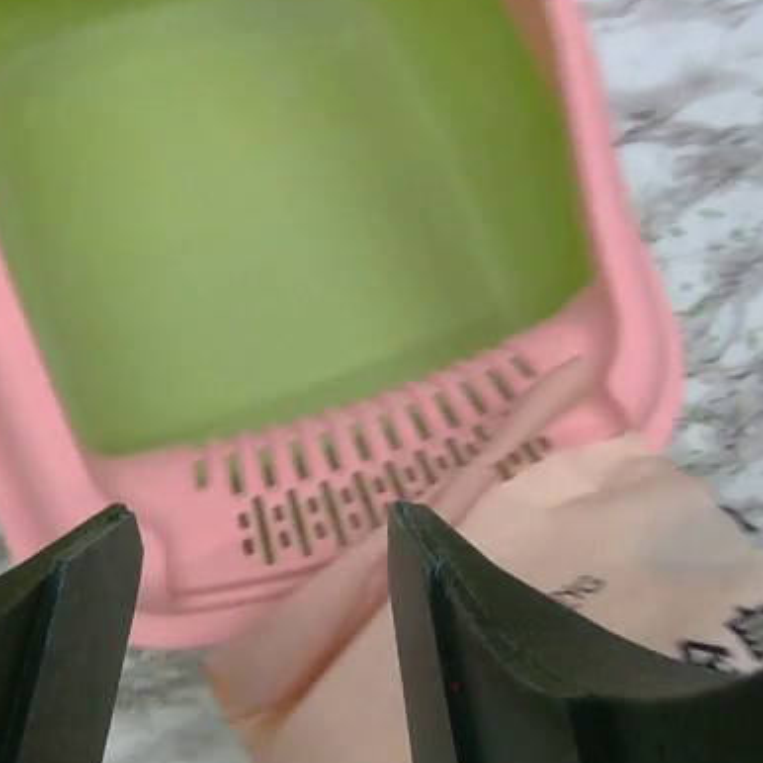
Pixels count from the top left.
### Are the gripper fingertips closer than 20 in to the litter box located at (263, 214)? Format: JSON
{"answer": true}

